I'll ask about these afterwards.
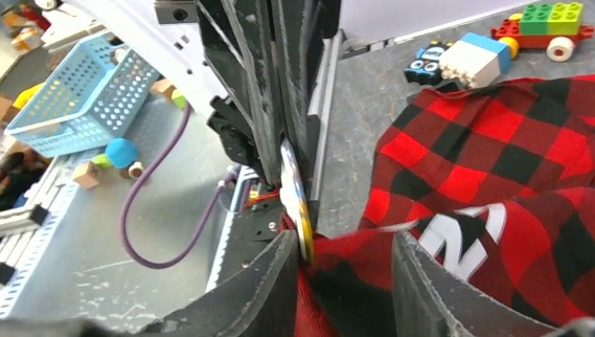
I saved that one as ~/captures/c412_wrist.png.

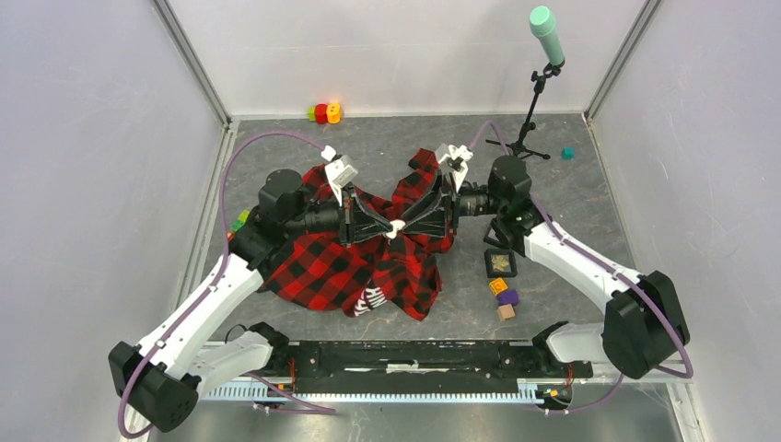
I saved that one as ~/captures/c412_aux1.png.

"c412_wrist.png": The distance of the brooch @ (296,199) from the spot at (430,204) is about 31 cm.
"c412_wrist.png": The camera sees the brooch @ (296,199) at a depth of 15 cm.
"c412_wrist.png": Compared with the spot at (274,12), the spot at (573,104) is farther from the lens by 29 cm.
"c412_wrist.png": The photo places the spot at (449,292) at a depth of 9 cm.
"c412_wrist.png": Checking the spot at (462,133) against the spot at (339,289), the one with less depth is the spot at (339,289).
